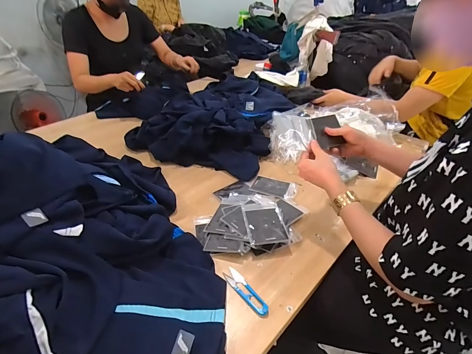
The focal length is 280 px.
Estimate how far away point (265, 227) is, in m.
0.65
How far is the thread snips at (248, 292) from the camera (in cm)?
54.5
